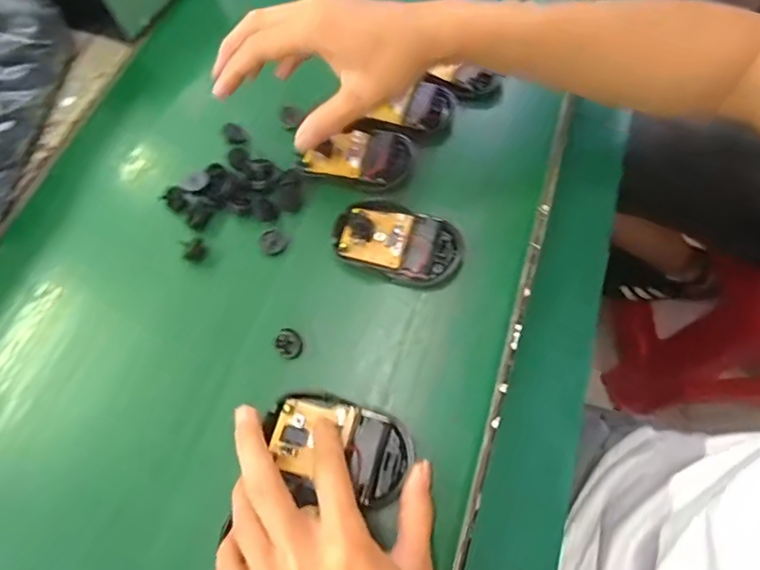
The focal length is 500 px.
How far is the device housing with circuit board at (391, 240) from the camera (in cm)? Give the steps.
Edge pixels: (334, 226), (462, 264)
Physical size ~ 9.9 cm
Apparent size = sqrt((462 - 334)**2 + (264 - 226)**2) = 134 px
Depth = focal length * physical size / apparent size = 500 * 9.9 / 134 = 36.9 cm
